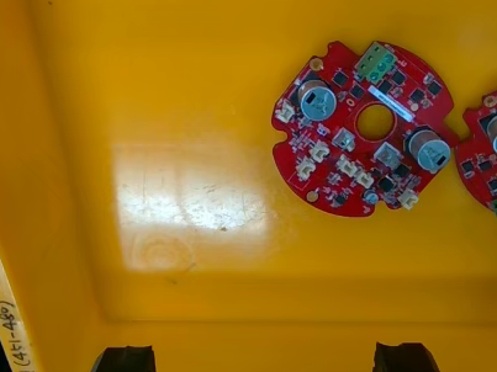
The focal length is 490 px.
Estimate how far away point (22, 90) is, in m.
0.229
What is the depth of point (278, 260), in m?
0.295
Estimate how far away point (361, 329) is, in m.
0.315
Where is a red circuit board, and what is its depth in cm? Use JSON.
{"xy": [410, 83], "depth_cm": 23.2}
